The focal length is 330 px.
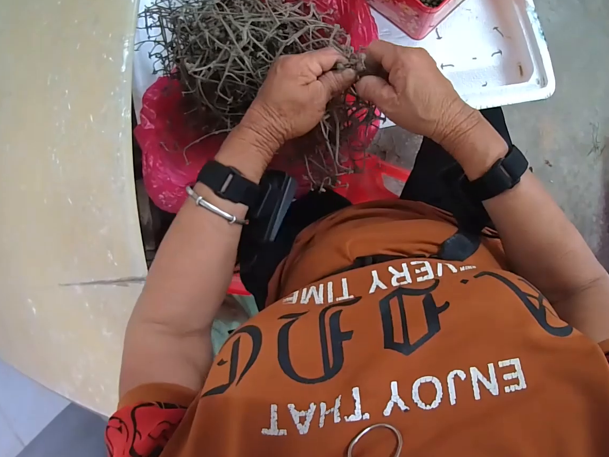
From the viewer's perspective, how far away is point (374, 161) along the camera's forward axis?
0.795 metres

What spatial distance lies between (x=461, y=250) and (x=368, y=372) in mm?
145

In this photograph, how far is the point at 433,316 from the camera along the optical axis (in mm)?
171

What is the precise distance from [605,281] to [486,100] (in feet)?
0.859

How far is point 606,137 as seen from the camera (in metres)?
0.688

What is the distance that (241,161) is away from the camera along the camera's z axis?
0.911 ft

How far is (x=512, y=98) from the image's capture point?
334mm

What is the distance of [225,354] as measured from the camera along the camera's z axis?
20.4 centimetres

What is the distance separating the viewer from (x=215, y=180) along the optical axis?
0.917ft

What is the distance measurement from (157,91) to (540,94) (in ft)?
1.739

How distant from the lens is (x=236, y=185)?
0.283 m

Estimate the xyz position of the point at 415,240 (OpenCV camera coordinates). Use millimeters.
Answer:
(94, 10, 268)

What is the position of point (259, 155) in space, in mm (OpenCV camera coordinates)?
(-41, -64, 284)

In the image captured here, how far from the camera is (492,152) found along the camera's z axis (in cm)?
23.4

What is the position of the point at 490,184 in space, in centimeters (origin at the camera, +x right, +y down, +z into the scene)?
(15.9, -4.0, 24.8)

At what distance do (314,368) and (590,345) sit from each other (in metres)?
0.161

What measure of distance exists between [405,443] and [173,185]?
413 mm
